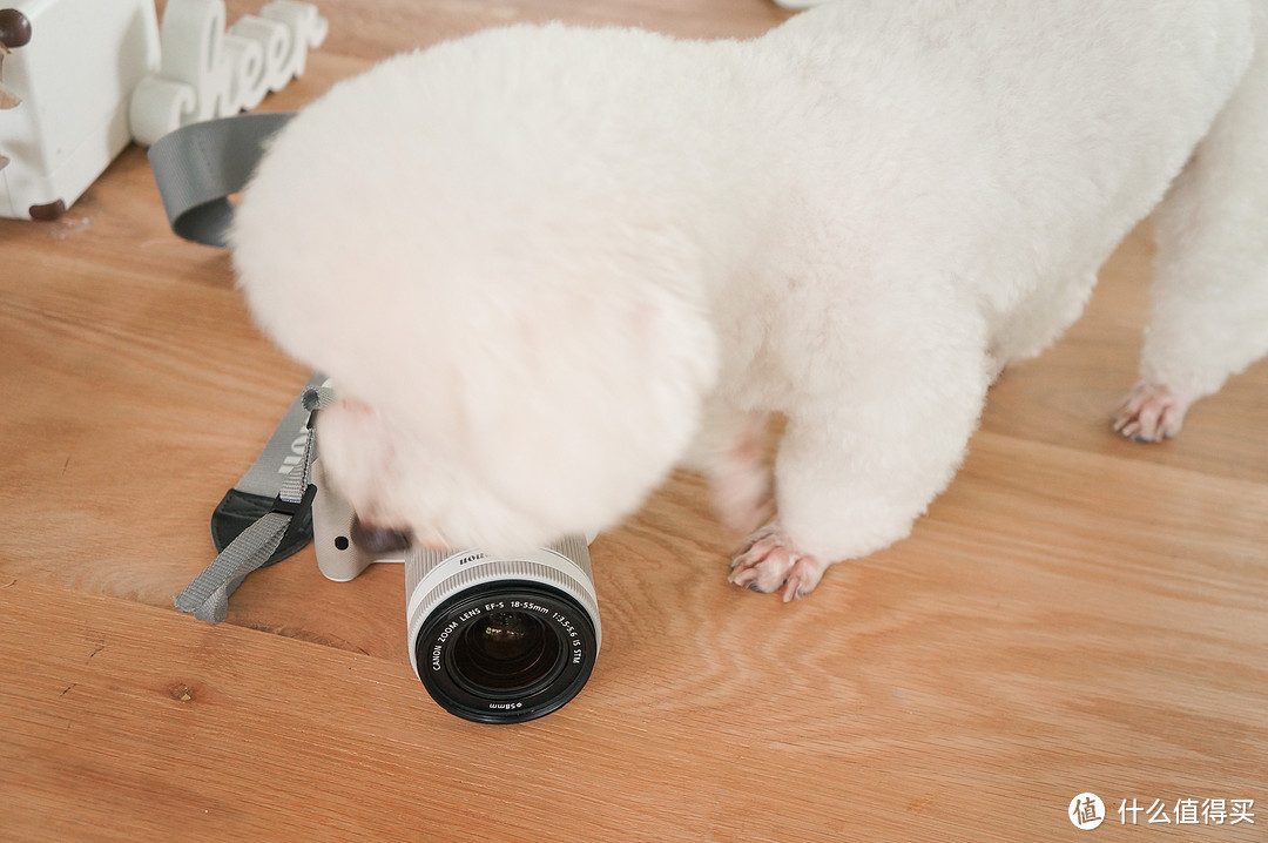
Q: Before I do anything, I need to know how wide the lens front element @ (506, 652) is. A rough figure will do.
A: Approximately 7 cm.
